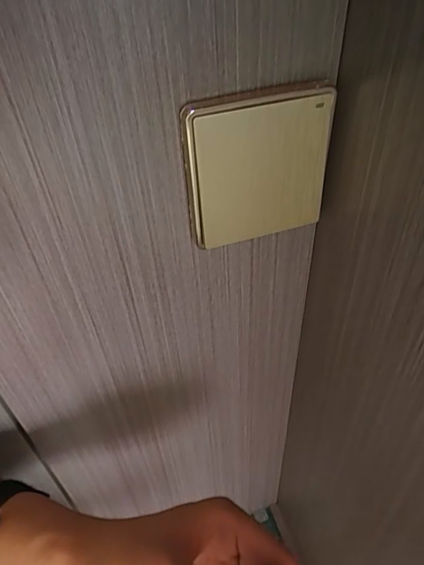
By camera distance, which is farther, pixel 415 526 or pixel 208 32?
pixel 415 526

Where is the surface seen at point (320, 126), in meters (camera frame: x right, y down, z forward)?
(0.059, -0.085, 0.229)

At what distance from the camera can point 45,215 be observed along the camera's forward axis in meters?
0.22

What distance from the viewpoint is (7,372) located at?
286 millimetres

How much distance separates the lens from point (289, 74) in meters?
0.22

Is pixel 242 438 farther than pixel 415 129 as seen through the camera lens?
Yes

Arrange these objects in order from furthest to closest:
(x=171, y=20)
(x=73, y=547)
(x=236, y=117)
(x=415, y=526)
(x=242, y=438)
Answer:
(x=242, y=438) > (x=415, y=526) > (x=73, y=547) > (x=236, y=117) > (x=171, y=20)

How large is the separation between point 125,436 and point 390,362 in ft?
0.81

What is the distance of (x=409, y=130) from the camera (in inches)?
7.56

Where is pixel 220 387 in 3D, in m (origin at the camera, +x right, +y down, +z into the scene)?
(0.008, 0.095, 0.380)

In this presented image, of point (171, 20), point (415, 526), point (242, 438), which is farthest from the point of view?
point (242, 438)

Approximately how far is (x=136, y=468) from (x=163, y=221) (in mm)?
282

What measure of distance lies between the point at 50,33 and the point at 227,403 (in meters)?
0.33

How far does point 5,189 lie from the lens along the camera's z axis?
0.685ft

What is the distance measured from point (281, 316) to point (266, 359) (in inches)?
2.08

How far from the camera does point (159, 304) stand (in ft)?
0.96

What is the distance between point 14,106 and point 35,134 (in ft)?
0.05

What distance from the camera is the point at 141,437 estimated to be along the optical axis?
0.39 meters

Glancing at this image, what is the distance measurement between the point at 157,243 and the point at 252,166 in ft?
0.24

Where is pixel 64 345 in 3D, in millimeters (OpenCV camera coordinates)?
(-101, 43, 286)

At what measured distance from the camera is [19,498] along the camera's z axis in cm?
28.2

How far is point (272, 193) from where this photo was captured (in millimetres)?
245
